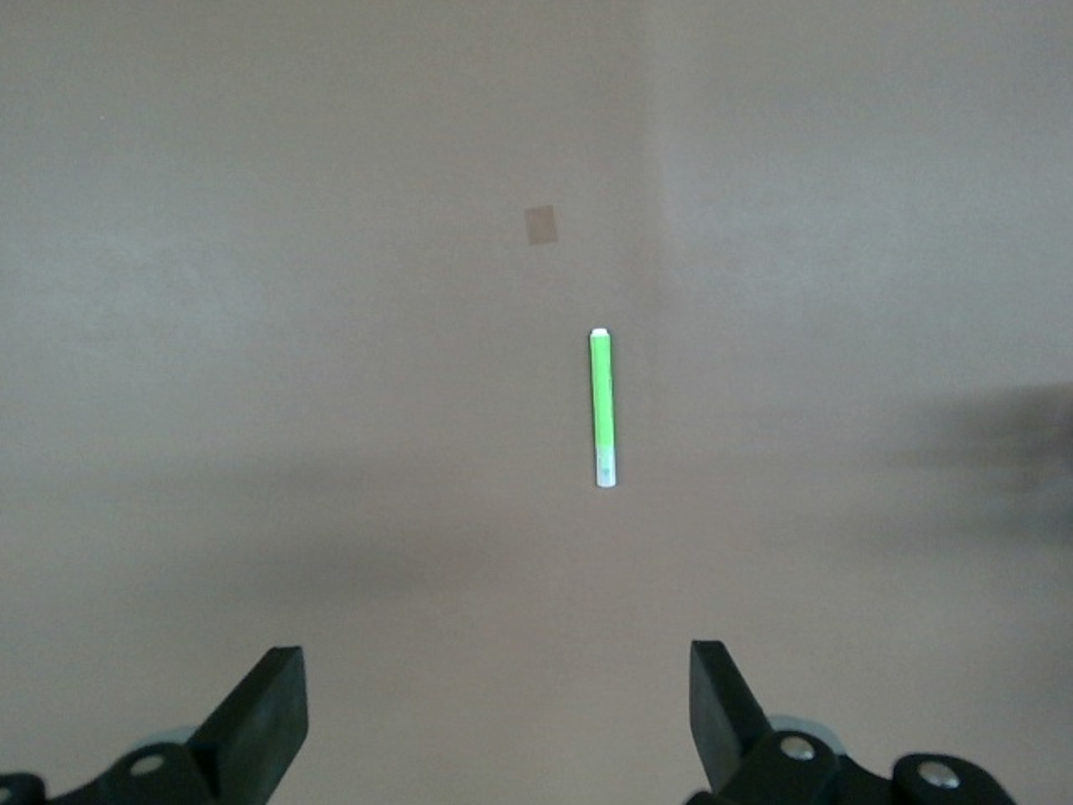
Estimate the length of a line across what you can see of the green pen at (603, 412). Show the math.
True size ≈ 13.3 cm
Edges: (600, 329), (606, 486)
Size in pixels = √((606 - 600)² + (486 - 329)²) = 157 px
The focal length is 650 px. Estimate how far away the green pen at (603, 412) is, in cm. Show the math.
Depth = focal length · true size / size in pixels = 650 · 13.3 / 157 = 55.1 cm
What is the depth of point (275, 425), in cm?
55.5
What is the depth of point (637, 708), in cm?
57.8
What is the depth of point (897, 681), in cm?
57.2
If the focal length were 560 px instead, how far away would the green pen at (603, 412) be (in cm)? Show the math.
Depth = focal length · true size / size in pixels = 560 · 13.3 / 157 = 47.4 cm
